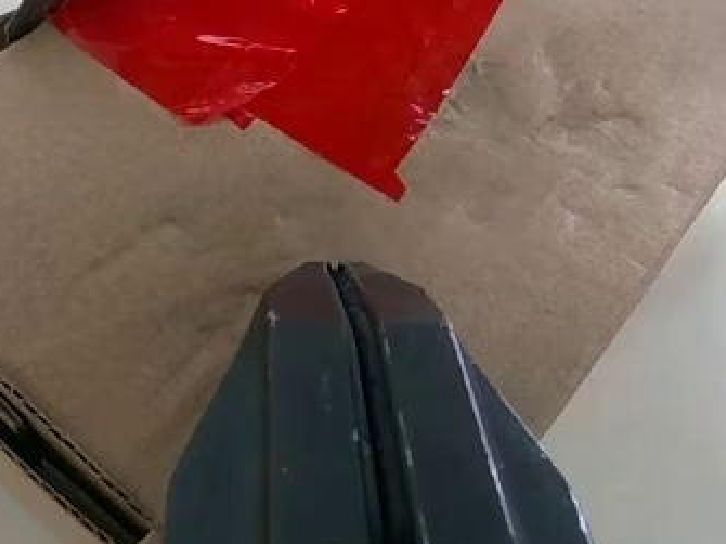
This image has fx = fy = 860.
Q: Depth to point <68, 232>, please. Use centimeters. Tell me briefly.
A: 10.4 cm from the camera.
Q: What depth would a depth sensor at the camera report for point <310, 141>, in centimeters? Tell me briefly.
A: Point <310, 141> sits about 11.7 cm away.
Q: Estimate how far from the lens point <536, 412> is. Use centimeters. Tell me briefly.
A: It's 10.3 cm away.
